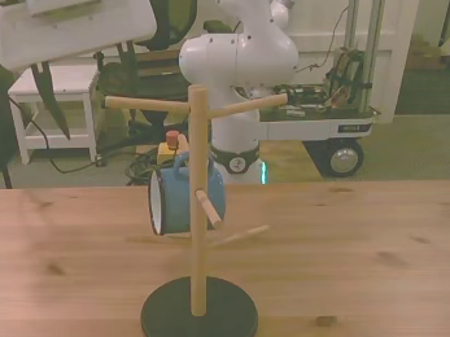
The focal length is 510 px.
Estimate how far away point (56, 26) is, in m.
0.619
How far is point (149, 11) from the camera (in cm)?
62.4
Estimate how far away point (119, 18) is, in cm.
62.3
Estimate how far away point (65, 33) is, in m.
0.621
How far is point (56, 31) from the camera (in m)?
0.620
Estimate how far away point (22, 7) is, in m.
0.607
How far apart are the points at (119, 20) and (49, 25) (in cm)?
8.5
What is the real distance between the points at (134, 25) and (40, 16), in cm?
11.4
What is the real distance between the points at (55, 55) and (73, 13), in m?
0.054
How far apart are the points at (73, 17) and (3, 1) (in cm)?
8.3
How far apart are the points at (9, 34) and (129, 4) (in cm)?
15.0
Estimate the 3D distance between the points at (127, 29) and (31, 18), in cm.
11.7
